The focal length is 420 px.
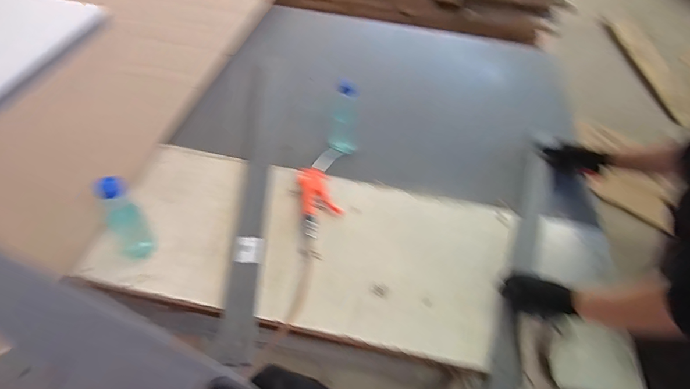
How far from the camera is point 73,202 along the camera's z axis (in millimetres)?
1000

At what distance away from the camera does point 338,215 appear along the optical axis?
920mm

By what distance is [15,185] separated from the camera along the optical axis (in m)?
0.926

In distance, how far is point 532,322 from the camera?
75.7 cm

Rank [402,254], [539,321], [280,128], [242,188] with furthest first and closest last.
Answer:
[280,128], [242,188], [402,254], [539,321]

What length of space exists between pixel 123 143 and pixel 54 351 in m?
0.670

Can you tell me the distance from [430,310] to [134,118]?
0.802 m

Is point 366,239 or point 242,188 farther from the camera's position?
point 242,188

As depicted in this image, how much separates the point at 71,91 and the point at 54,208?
273mm

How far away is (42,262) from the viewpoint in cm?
100.1

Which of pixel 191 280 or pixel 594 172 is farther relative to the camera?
pixel 594 172

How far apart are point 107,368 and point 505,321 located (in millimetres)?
1068

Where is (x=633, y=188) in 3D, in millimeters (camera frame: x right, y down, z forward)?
(911, -19, 1323)

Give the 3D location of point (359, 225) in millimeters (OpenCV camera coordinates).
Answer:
(31, 67, 904)

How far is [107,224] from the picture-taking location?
0.827 meters

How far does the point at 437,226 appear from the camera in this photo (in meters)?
0.897

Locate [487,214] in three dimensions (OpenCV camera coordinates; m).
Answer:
(0.326, 0.046, 0.956)

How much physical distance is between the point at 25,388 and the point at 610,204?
1.874 metres

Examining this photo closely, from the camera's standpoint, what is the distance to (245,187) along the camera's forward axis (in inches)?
38.80

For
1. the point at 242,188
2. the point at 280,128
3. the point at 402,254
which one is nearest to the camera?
the point at 402,254

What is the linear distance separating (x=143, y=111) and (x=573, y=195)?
108.7 cm

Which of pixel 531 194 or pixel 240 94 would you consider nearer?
pixel 531 194

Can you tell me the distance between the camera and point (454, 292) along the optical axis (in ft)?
2.621
